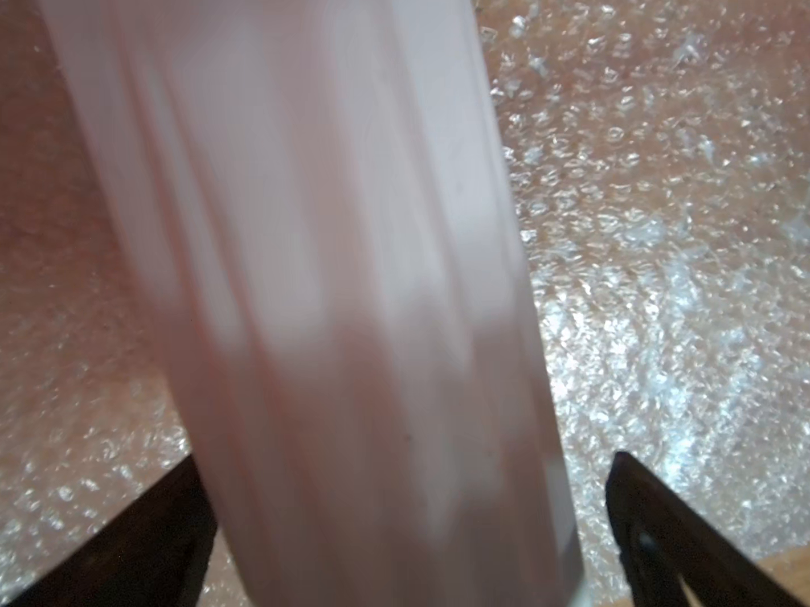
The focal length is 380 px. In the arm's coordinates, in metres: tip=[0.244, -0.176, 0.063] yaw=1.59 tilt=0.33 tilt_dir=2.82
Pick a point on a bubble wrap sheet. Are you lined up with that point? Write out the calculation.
Bubble wrap sheet: pixel (722, 69)
Going straight down, the gripper lands at: (400, 379)
Offset right in the image ≈ 0.114 m
Offset up in the image ≈ 0.104 m
Image right, in the arm's axes = (cos(yaw), sin(yaw)) = (cos(1.59), sin(1.59)) = (-0.019, 1.000)
Image up, in the arm's axes = (-sin(yaw), cos(yaw)) = (-1.000, -0.019)
Move = offset right * image right + offset up * image up = 0.114 * (-0.019, 1.000) + 0.104 * (-1.000, -0.019) = (-0.106, 0.112) m
Goal = tip + move = (0.244, -0.176) + (-0.106, 0.112) = (0.138, -0.064) m
Length of the move = sqrt((-0.106)^2 + 0.112^2) = 0.154 m
Lined up (within 0.02 m)? 0.154 >= 0.02, so no
